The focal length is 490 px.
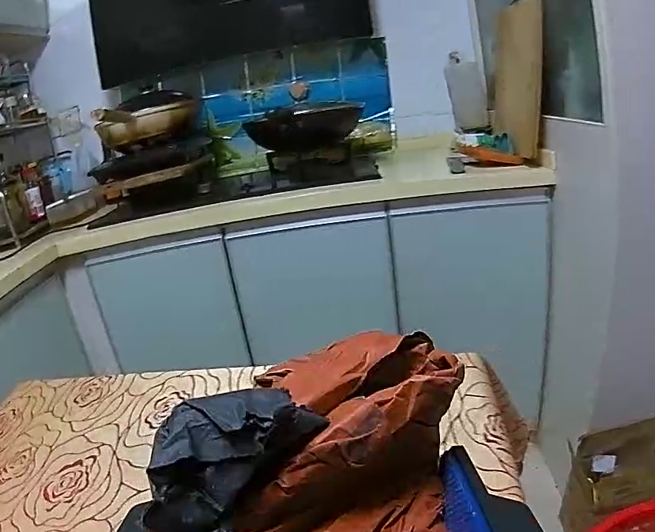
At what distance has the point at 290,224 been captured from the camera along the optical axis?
1.061 m

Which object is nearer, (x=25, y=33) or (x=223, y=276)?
(x=223, y=276)

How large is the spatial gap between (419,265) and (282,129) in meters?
0.454

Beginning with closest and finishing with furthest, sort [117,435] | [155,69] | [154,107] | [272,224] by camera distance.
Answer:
[117,435]
[272,224]
[154,107]
[155,69]

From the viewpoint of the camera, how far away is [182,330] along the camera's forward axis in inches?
45.00

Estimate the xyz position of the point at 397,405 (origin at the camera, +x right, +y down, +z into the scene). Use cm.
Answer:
(1.4, 2.8, 9.6)

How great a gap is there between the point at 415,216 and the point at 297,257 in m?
0.273

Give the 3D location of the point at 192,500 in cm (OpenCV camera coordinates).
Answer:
(-2.3, 4.0, 7.4)

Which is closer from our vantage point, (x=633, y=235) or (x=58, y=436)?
(x=58, y=436)

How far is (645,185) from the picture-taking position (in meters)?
0.738

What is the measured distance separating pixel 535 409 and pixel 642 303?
0.529m

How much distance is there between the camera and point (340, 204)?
104.9 centimetres

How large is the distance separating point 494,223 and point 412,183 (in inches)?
8.11

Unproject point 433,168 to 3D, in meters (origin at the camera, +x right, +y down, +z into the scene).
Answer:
(0.251, -0.237, 1.138)

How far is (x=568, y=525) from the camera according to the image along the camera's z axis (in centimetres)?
93.2

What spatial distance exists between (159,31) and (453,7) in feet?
2.994

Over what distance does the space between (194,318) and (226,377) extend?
0.607m

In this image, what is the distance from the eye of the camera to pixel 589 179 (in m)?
0.846

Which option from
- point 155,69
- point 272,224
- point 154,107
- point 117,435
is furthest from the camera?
point 155,69

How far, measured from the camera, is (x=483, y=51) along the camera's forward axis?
1.387 meters

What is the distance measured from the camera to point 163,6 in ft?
4.202

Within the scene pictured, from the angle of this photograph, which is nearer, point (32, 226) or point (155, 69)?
point (32, 226)

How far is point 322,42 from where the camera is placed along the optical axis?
143.6 cm
